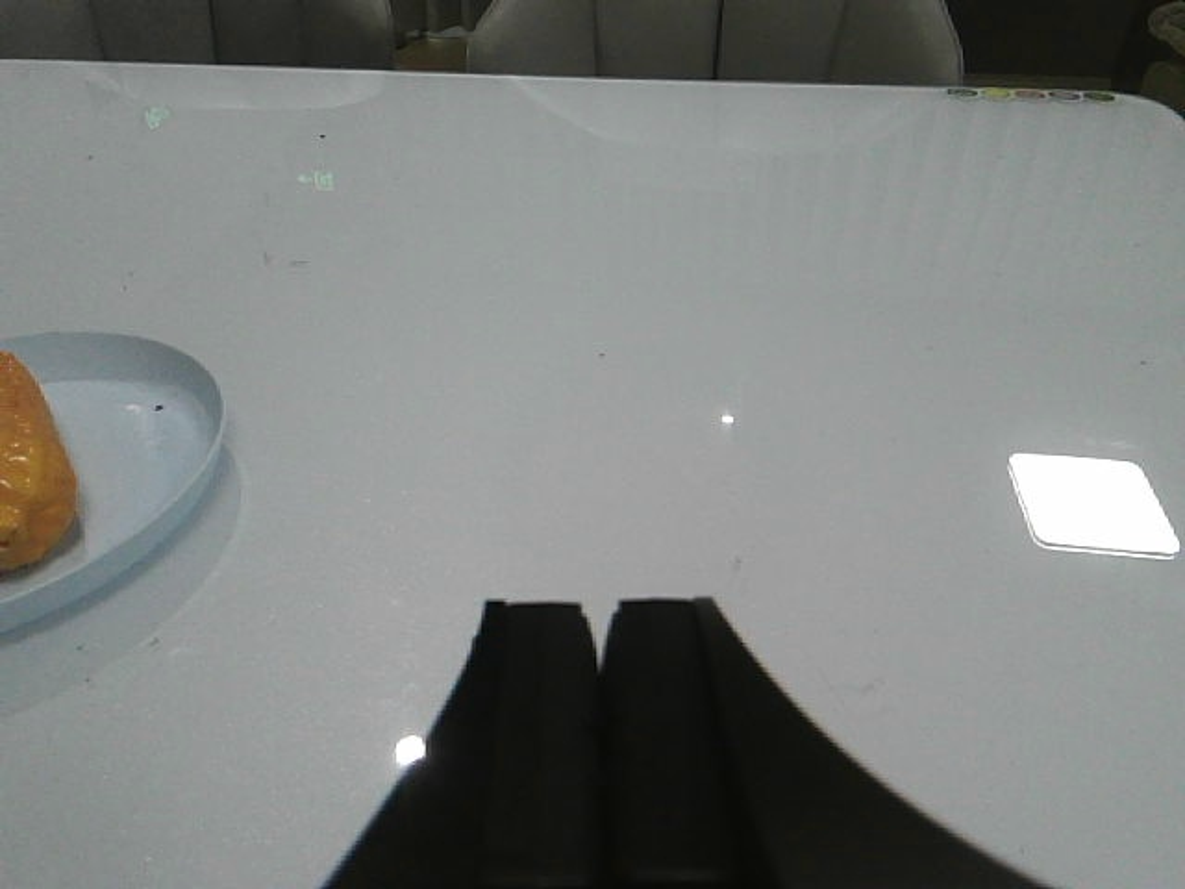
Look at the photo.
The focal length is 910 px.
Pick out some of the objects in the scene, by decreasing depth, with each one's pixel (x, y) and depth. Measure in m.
- gray chair: [835, 41]; 0.916 m
- light blue plate: [139, 421]; 0.401 m
- white square tile: [1067, 502]; 0.360 m

